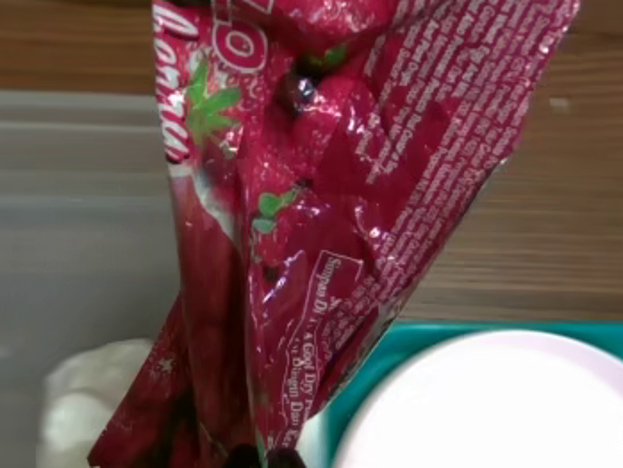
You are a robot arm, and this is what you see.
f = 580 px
Nearer to camera: the surface at (500, 317), or the surface at (445, 183)? Answer in JSON.
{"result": "surface at (445, 183)"}
Next, the distance between the surface at (488, 131) and the surface at (588, 318). Measure in inches. Answer in JSON.
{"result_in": 10.5}
Compute the depth of the surface at (288, 386) in camera coordinates. Measure in inches. Answer in JSON.
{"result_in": 3.2}
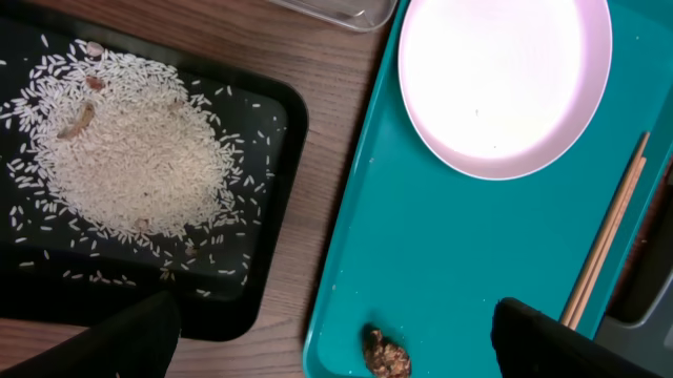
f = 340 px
Nearer to camera: the surface at (220, 38), or the surface at (597, 149)? Answer in JSON.
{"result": "surface at (220, 38)"}
Next, the distance between the surface at (220, 38) and the surface at (597, 149). Measure in inches. Answer in JSON.
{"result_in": 13.6}
Compute the depth of the surface at (634, 36) in camera coordinates. Measure in inches. Answer in JSON.
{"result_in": 11.9}
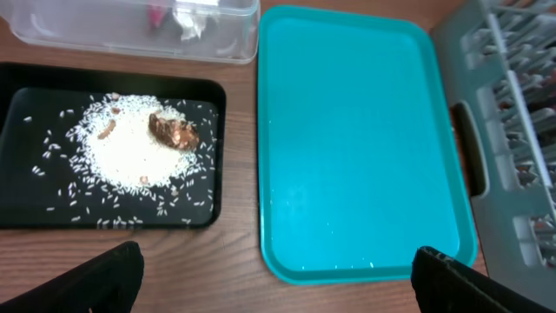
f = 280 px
Nearer to camera: the surface at (364, 133), or the surface at (99, 192)? Answer in JSON.
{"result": "surface at (99, 192)"}
Next, the distance between the surface at (305, 20) and the surface at (99, 192). Measure in inches. Answer in JSON.
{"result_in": 15.5}
Compute the depth of the surface at (308, 116) in camera coordinates. Measure in inches. Answer in JSON.
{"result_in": 16.3}
